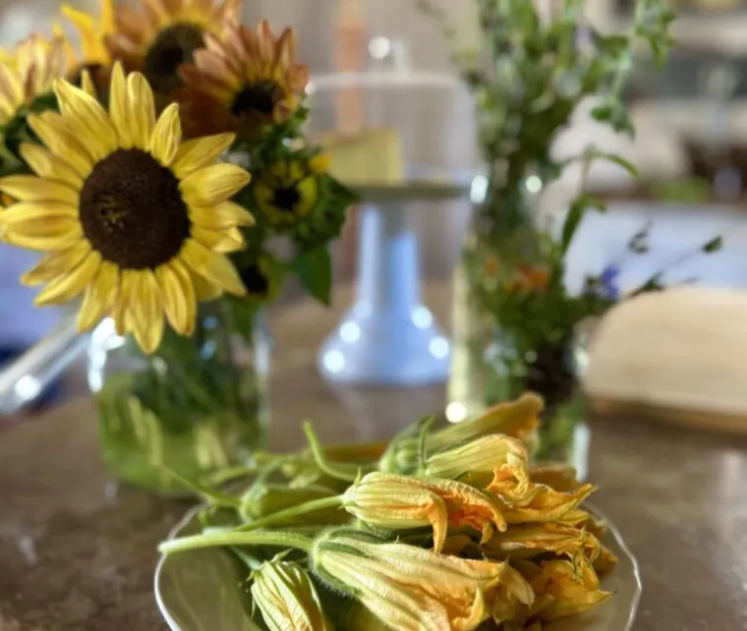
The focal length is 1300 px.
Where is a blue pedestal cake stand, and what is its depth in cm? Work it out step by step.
Pixel: (389, 299)
Edges: (379, 383), (403, 185)
Apparent size = sqrt((403 - 379)^2 + (383 - 185)^2) = 199 px
Physical size: about 18.8 cm
Distance from the camera = focal length * physical size / apparent size = 1300 * 18.8 / 199 = 122.8 cm
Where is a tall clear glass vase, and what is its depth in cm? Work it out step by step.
Pixel: (513, 358)
Edges: (464, 242), (582, 476)
Apparent size = sqrt((582 - 464)^2 + (476 - 242)^2) = 262 px
Physical size: about 19.6 cm
Distance from the camera = focal length * physical size / apparent size = 1300 * 19.6 / 262 = 97.3 cm
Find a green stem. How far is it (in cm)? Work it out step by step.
Pixel: (235, 542)
Edges: (158, 545), (310, 540)
Apparent size = sqrt((310 - 158)^2 + (545 - 540)^2) = 152 px
Physical size: about 8.8 cm
Distance from the camera = focal length * physical size / apparent size = 1300 * 8.8 / 152 = 75.3 cm
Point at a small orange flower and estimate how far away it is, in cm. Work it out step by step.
Pixel: (422, 505)
Edges: (345, 495), (502, 517)
Apparent size = sqrt((502 - 345)^2 + (517 - 495)^2) = 159 px
Physical size: about 8.4 cm
Distance from the camera = focal length * physical size / apparent size = 1300 * 8.4 / 159 = 68.7 cm
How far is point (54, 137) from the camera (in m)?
0.77
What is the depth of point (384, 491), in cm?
70.0
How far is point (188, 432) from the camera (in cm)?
94.1
